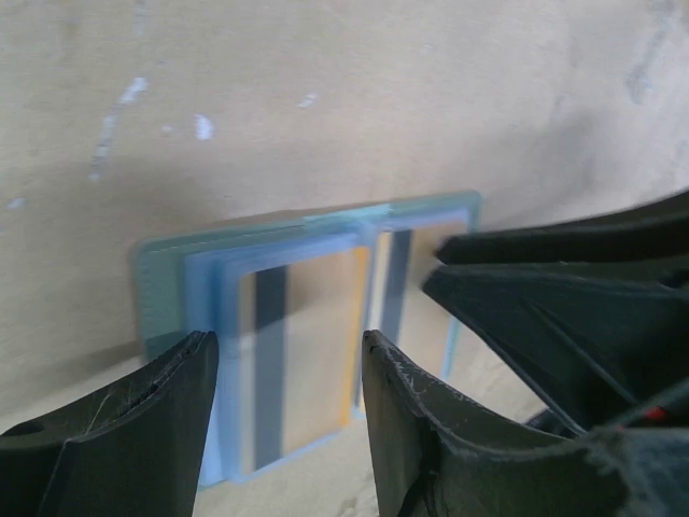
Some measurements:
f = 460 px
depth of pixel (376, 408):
114 mm
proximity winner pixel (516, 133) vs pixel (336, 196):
Pixel (336, 196)
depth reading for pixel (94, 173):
118 mm
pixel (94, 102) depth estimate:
113 mm
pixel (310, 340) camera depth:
187 mm
